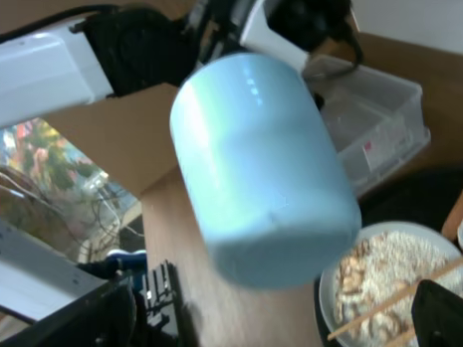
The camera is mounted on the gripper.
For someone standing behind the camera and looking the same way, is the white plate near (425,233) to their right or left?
right
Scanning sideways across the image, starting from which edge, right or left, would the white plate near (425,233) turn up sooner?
right
